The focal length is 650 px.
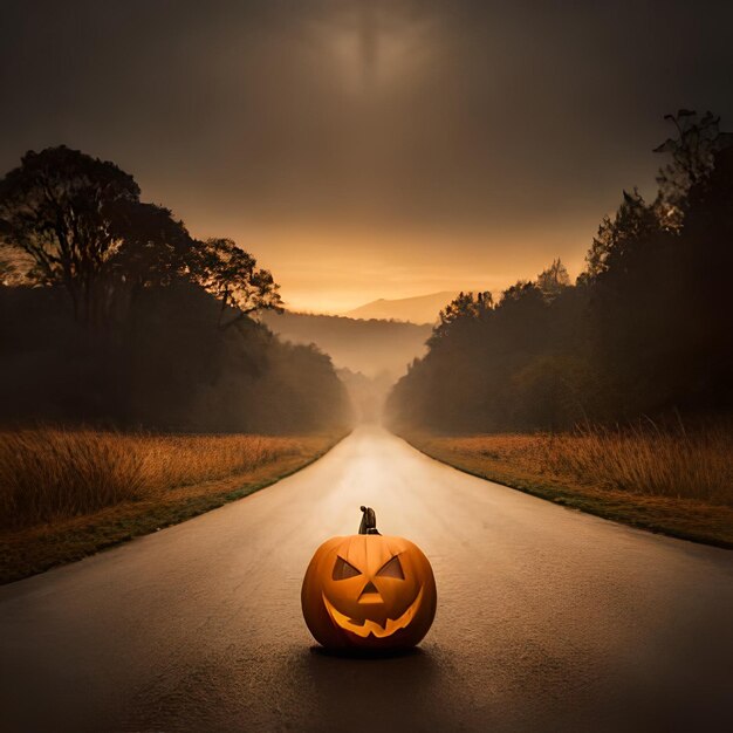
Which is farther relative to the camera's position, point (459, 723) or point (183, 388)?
point (183, 388)

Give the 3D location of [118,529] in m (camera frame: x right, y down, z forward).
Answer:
(-4.65, 3.07, 12.20)

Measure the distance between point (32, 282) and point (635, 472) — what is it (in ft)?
123

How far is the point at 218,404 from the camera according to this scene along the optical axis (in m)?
58.2

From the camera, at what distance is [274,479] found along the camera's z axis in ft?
73.4

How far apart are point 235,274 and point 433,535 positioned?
44.2 m

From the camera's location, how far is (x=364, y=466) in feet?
94.9

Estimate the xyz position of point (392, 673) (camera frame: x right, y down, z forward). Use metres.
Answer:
(0.21, 2.40, 5.07)

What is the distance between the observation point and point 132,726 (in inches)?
161

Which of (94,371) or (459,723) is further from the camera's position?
(94,371)

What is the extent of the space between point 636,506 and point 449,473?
34.3 ft

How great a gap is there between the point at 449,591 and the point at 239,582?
8.50ft

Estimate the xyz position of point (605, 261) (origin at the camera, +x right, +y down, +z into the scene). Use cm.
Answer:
(1740, -761, 4719)

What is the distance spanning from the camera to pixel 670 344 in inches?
1487

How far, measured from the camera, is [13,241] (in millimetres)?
38531

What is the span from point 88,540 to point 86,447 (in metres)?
4.94

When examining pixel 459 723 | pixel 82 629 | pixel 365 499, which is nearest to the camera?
pixel 459 723

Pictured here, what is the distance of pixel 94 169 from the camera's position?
130 ft

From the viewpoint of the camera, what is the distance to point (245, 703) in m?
4.45

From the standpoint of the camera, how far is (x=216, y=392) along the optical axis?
59062mm

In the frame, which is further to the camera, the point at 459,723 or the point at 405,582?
the point at 405,582

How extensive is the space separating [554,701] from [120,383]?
143 feet

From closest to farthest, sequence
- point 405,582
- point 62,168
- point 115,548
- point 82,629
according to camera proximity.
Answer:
1. point 405,582
2. point 82,629
3. point 115,548
4. point 62,168
